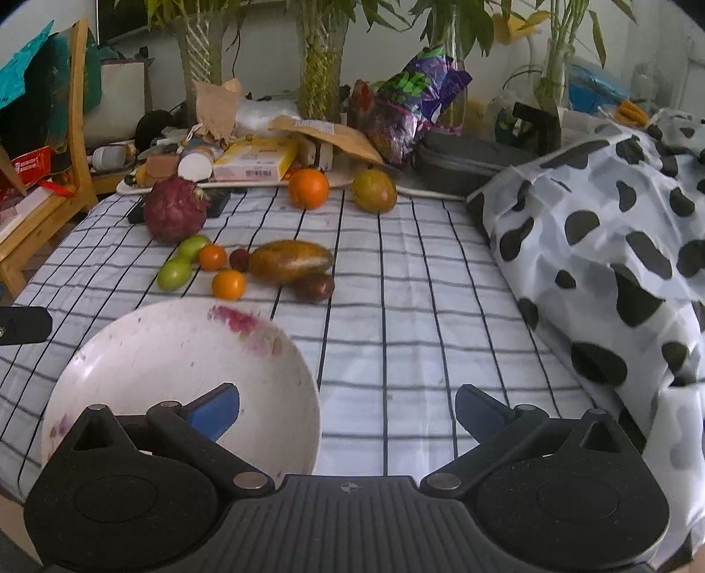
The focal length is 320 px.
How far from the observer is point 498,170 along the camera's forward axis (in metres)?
0.378

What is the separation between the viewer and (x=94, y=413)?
0.070 m

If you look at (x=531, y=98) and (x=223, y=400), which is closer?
(x=223, y=400)

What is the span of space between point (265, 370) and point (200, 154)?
1.208 ft

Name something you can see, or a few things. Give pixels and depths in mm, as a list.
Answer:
- round fruits [228,284]: 277 mm
- soft checked bedcover [397,309]: 287 mm

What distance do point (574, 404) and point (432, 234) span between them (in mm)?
245

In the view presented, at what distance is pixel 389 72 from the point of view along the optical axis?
862 millimetres

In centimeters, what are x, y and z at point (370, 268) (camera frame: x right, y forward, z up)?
(2.3, 32.5, 3.8)

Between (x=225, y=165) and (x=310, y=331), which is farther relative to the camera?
(x=225, y=165)

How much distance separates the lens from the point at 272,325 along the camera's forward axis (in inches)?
8.87

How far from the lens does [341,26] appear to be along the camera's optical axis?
0.396 metres

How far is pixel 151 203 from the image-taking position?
0.997 feet

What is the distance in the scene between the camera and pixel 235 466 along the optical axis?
0.201 ft

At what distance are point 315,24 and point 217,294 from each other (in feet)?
1.519

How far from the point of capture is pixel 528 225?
0.315 m

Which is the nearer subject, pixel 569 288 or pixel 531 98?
pixel 569 288

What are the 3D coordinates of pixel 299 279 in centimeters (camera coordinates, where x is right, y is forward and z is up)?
(-4.2, 28.6, 2.5)

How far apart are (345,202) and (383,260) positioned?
0.432 ft
